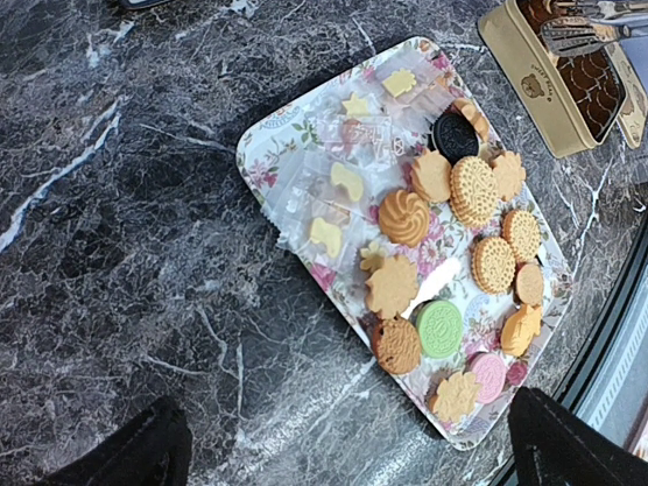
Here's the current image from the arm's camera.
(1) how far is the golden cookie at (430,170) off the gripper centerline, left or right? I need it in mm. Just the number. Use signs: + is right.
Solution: +61
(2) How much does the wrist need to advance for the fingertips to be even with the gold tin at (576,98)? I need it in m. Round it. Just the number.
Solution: 0.32
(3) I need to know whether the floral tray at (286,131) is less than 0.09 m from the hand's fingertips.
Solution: no
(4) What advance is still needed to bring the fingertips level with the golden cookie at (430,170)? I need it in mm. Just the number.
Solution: 211
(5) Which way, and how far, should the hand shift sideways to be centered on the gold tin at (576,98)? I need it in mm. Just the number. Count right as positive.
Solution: +245
